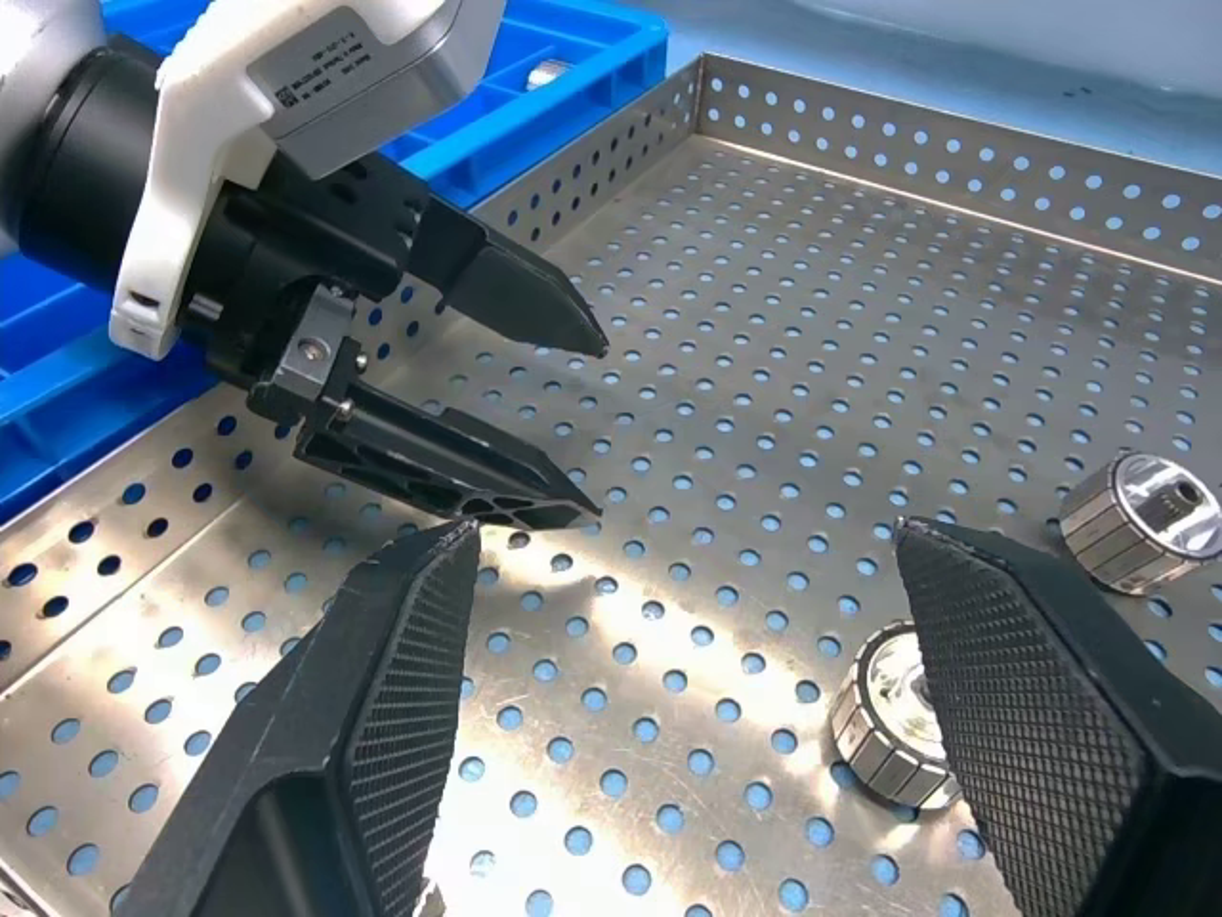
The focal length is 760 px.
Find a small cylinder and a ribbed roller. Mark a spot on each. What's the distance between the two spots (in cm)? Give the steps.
Small cylinder: at (1142, 522), depth ≈ 20.6 cm
Ribbed roller: at (892, 719), depth ≈ 16.8 cm
Difference across the image ≈ 9.4 cm
Depth difference = 20.6 - 16.8 = 3.8 cm
Straight-line distance = √(difference across the image² + depth difference²) = √(9.4² + 3.8²) = 10.1 cm
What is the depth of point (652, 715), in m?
0.192
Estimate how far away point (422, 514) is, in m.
0.233
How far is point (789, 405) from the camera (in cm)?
27.2
